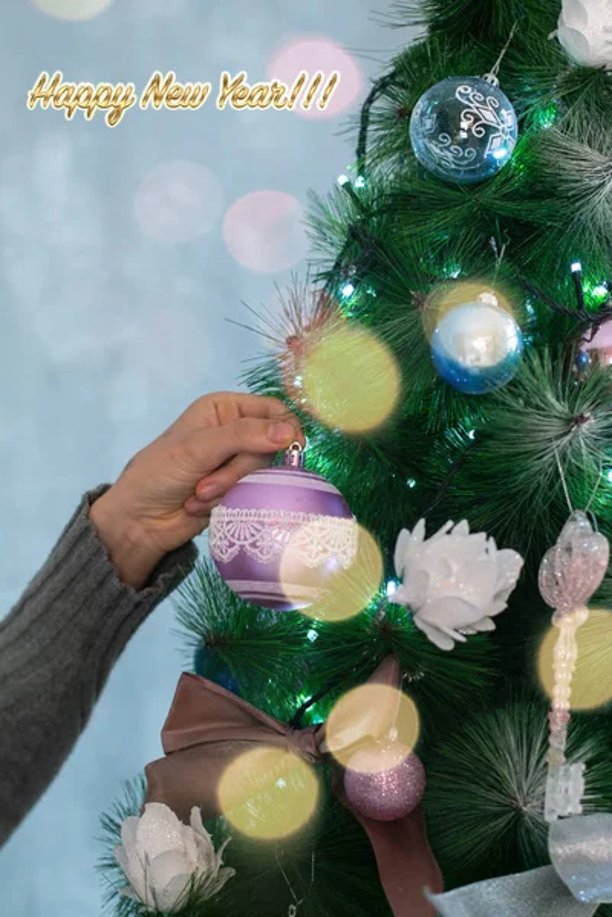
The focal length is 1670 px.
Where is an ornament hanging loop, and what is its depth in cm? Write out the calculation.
Pixel: (499, 60)
Edge pixels: (490, 81), (516, 22)
Size in the image = √((516 − 490)² + (81 − 22)²) = 64 px
Real size ≈ 4.8 cm
Depth = focal length × real size / size in the image = 1670 × 4.8 / 64 = 125.2 cm
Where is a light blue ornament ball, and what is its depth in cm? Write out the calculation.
Pixel: (464, 129)
Edge pixels: (429, 170), (499, 89)
Size in the image = √((499 − 429)² + (170 − 89)²) = 107 px
Real size ≈ 7.7 cm
Depth = focal length × real size / size in the image = 1670 × 7.7 / 107 = 120.2 cm
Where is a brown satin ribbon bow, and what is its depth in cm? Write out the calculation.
Pixel: (240, 723)
Edge pixels: (170, 714), (439, 873)
Size in the image = √((439 − 170)² + (873 − 714)²) = 312 px
Real size ≈ 22.2 cm
Depth = focal length × real size / size in the image = 1670 × 22.2 / 312 = 118.8 cm
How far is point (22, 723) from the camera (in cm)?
129.3
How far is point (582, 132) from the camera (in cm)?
121.9
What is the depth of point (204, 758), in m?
1.189
